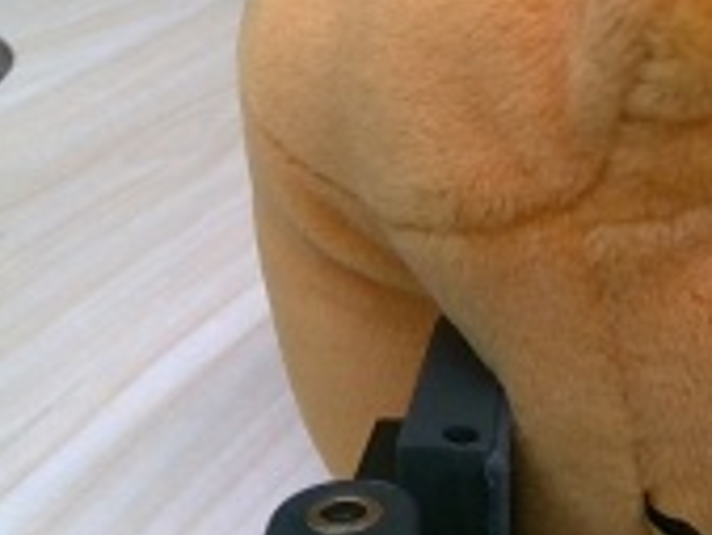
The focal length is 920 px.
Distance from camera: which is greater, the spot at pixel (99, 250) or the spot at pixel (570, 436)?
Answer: the spot at pixel (99, 250)
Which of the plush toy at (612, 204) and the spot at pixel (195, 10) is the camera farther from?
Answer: the spot at pixel (195, 10)
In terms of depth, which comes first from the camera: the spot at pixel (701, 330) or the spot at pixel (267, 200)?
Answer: the spot at pixel (701, 330)
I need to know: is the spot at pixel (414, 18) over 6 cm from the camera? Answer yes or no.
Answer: yes
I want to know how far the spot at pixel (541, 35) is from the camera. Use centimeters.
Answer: 7.3 cm
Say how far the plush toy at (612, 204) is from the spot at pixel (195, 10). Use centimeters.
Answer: 29.0 cm
